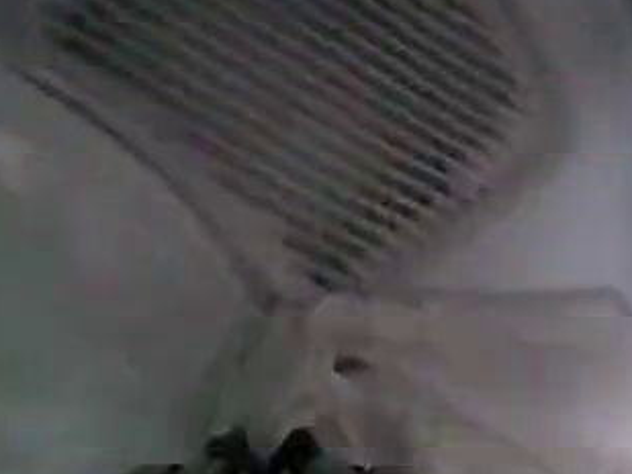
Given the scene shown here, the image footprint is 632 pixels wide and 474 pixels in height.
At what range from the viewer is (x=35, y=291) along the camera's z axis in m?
0.218

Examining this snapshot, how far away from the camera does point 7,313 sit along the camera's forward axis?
21.8 centimetres

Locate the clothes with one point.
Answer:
(420, 383)

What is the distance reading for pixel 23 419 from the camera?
0.223m

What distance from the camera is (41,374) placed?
0.223 metres

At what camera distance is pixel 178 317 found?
8.88 inches
